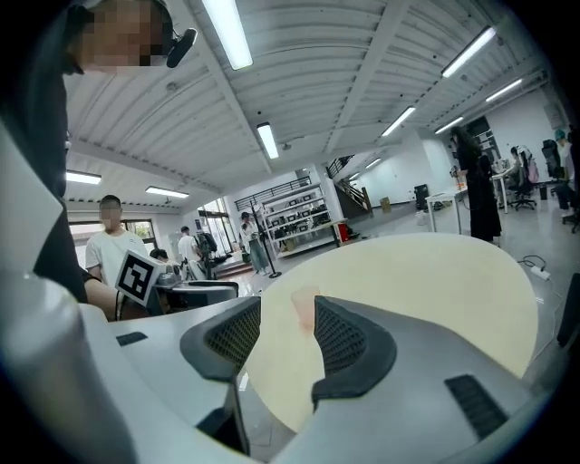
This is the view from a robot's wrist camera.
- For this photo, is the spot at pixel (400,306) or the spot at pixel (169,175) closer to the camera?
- The spot at pixel (400,306)
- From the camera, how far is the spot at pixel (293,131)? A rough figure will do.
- 2.7 m
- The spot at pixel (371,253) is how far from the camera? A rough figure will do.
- 0.7 m
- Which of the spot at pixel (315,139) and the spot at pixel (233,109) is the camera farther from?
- The spot at pixel (315,139)
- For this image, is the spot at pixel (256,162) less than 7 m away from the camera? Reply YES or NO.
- YES
